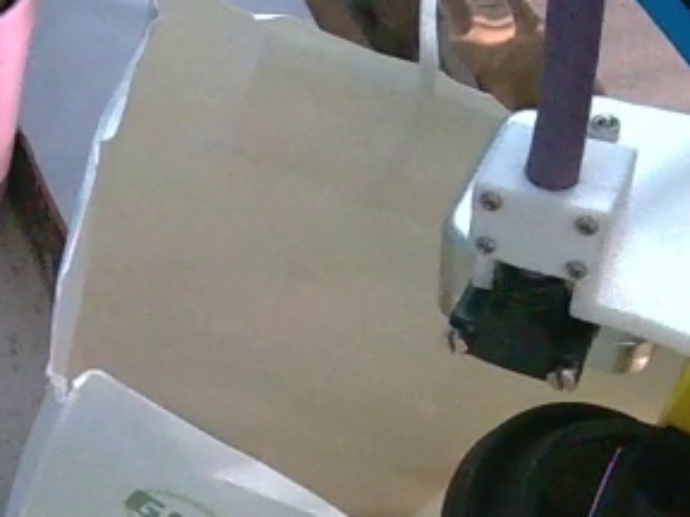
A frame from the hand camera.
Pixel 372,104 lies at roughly 26.1 cm from the camera.
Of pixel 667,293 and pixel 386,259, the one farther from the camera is pixel 386,259.
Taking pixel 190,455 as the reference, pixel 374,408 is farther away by 18.2 cm.
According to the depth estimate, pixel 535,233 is 14.7 cm from the camera.
